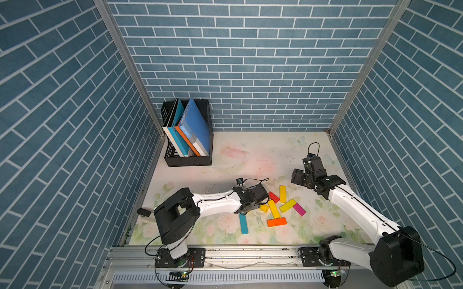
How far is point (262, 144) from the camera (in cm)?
117.3
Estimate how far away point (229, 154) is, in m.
1.117
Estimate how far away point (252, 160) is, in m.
1.088
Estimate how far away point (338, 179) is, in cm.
59.9
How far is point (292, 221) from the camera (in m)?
0.858
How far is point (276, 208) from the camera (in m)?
0.888
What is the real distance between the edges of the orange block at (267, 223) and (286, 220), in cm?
9.5
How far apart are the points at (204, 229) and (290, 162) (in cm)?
60.5
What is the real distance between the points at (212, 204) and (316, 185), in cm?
35.7
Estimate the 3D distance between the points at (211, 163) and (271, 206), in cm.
42.1
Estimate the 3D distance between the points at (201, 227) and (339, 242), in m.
0.572
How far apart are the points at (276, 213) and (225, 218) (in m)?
0.253
